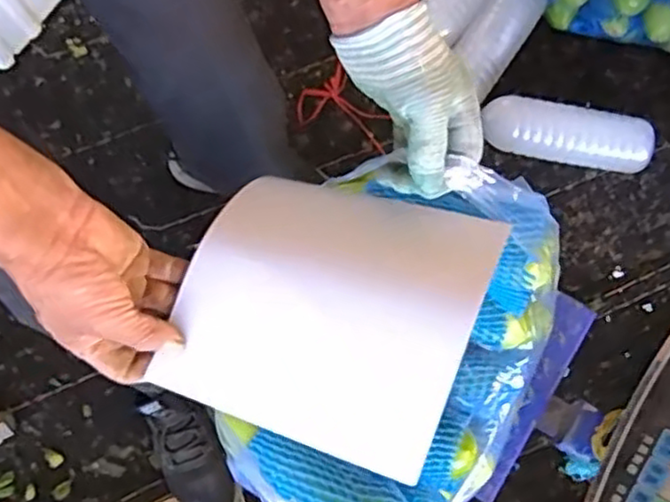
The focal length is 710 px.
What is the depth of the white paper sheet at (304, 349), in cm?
52.2
